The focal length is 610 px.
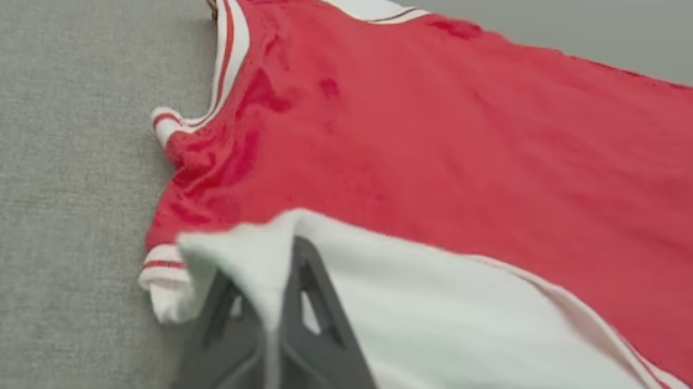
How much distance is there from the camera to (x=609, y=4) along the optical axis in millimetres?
883

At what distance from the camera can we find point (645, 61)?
94.7 centimetres

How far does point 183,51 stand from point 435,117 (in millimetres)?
133

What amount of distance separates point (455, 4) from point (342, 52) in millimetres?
535

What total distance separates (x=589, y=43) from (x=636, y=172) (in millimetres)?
648

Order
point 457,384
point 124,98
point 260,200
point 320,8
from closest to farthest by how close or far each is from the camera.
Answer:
point 457,384 → point 260,200 → point 124,98 → point 320,8

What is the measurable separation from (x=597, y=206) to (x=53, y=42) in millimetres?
270

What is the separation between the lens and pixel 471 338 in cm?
14.6

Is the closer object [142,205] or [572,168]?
[142,205]

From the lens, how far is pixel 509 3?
850 millimetres

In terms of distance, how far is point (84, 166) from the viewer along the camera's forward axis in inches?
8.38

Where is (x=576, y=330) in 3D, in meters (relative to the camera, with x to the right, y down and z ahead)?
(0.061, 0.037, 0.162)

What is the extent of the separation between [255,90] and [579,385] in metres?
0.192

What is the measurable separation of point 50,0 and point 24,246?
20.7cm

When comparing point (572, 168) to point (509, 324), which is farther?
point (572, 168)

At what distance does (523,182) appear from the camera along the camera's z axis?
284 mm

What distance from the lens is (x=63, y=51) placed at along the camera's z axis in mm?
280

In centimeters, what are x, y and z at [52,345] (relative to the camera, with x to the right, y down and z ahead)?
(-8.0, 4.1, 15.3)

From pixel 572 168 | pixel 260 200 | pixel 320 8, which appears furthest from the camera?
pixel 320 8

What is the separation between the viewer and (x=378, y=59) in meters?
0.346

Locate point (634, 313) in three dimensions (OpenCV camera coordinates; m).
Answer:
(0.107, 0.044, 0.227)

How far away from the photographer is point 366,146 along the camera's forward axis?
27.0cm

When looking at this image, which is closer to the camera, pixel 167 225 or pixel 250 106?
pixel 167 225
